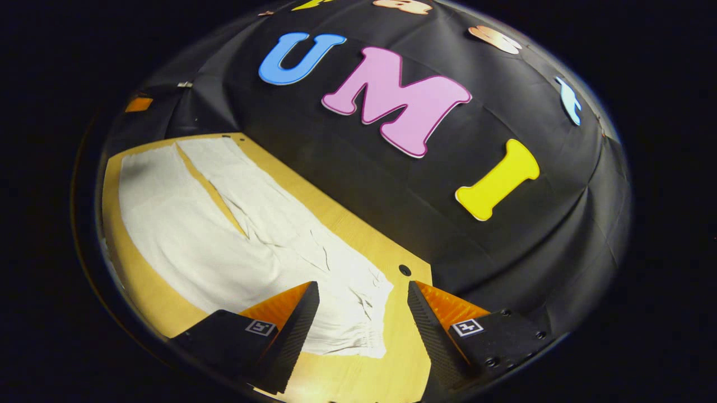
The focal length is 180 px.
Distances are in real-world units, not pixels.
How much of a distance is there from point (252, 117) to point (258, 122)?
3.8cm

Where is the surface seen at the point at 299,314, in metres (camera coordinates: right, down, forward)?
(-0.035, 0.073, 0.084)

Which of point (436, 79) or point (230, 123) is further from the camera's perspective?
point (230, 123)

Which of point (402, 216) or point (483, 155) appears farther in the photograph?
point (402, 216)

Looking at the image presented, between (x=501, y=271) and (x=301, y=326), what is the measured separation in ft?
2.45

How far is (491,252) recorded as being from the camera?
18.66 inches

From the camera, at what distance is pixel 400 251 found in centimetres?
50.9

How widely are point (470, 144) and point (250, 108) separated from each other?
2.172ft

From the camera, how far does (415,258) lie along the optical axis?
53.4 cm

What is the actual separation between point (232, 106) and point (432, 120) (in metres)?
0.65

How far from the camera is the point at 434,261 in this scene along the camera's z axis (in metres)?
0.54

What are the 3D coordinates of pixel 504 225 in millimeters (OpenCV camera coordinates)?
(437, 68, 411)

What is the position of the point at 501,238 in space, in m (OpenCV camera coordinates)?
(0.455, 0.119, 0.436)

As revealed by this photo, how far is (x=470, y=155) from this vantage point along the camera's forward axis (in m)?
0.34

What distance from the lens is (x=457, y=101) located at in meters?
0.28

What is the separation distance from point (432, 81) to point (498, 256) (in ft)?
2.08

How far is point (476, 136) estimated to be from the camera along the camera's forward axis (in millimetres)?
308

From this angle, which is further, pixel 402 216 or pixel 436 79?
pixel 402 216

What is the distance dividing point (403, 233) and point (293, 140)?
1.449ft

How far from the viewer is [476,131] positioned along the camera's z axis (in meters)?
0.30

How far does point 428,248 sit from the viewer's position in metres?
0.52
